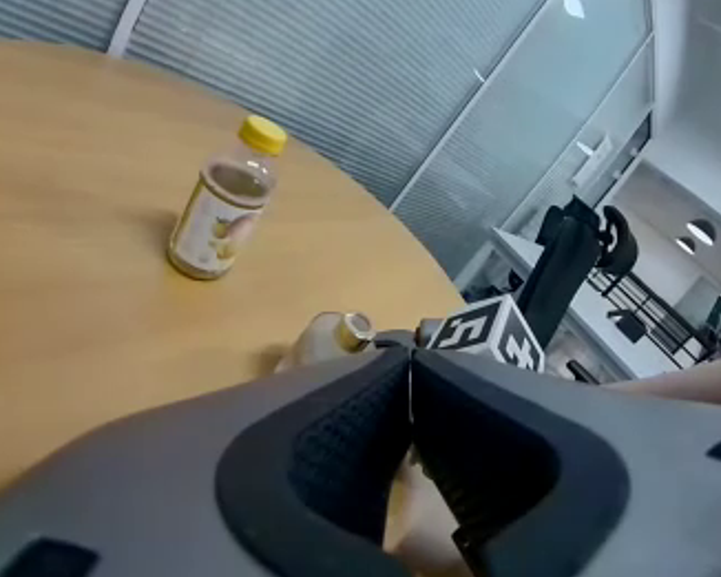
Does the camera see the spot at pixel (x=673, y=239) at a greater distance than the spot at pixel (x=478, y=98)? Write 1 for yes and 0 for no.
1
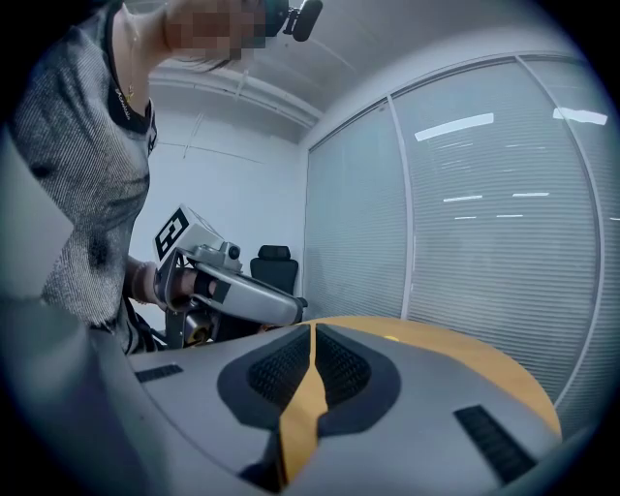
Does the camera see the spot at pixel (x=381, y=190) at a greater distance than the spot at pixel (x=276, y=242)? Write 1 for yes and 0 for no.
0
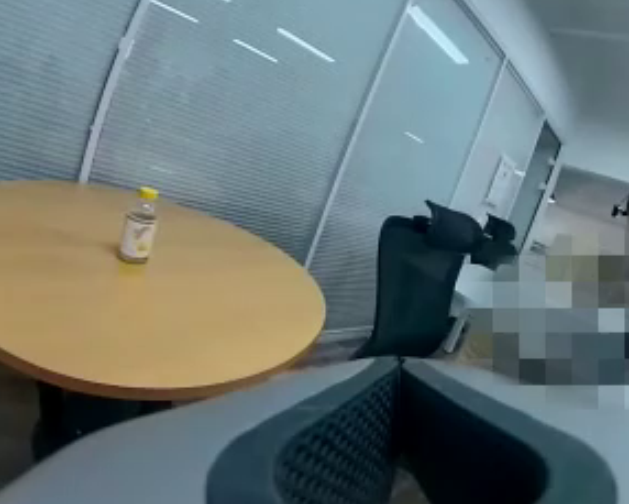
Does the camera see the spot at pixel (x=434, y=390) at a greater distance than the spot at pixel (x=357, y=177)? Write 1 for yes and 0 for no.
0
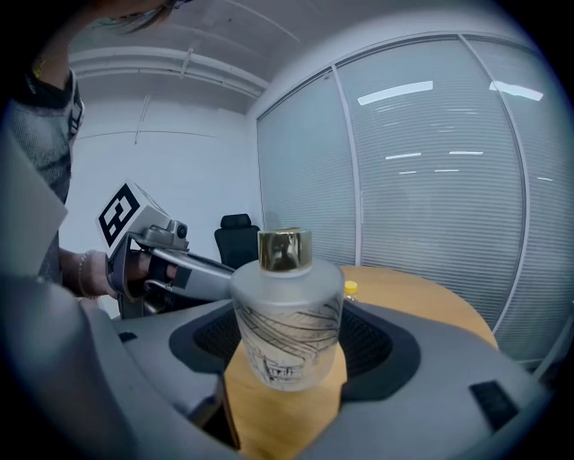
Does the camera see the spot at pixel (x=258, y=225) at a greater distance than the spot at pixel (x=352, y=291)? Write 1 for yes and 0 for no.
1
